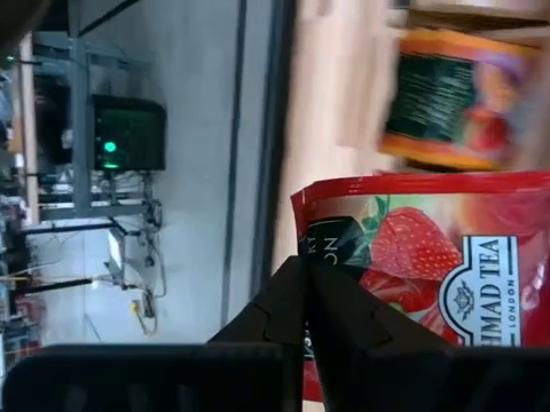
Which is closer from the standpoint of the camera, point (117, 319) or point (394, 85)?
point (394, 85)

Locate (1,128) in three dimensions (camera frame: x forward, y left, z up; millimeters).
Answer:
(2522, 1875, 531)

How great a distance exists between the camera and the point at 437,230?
9.3 cm

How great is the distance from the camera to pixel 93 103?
7.822 ft

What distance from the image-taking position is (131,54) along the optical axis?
3.05 metres

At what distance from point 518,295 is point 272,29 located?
0.36 meters

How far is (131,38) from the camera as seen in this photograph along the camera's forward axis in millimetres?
3031

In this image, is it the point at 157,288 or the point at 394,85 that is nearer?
the point at 394,85

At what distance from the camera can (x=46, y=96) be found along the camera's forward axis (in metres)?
2.48

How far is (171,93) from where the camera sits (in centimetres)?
254.7

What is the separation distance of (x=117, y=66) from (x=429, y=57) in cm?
315.4

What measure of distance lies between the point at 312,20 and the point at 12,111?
275.8cm

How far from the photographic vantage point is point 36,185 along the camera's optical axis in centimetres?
234.9

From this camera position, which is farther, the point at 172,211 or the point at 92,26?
the point at 92,26

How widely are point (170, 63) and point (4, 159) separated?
1.28 meters

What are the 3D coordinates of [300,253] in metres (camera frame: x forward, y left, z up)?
(0.105, -0.007, -0.013)

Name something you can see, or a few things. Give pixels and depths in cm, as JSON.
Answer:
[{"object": "red strawberry sachet", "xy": [444, 275], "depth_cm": 9.1}]

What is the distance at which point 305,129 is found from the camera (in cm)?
37.0
